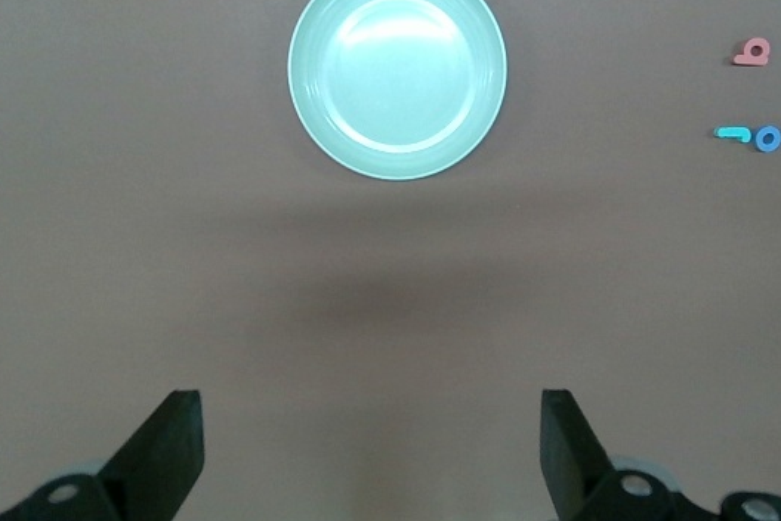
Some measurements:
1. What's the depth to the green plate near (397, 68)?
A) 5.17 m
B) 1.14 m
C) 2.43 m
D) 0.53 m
D) 0.53 m
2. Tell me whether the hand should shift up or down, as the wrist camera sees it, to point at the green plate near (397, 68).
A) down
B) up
B) up
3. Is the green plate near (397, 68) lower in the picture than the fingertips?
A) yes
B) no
B) no
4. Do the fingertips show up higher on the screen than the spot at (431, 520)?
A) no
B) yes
B) yes
